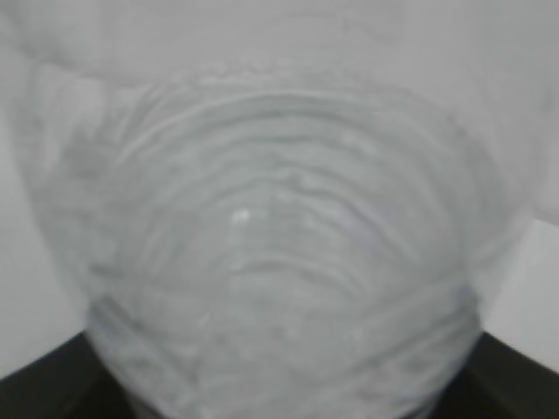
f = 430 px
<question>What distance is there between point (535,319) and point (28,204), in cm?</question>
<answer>39.8</answer>
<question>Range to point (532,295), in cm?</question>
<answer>32.3</answer>
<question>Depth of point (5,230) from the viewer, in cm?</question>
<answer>32.8</answer>
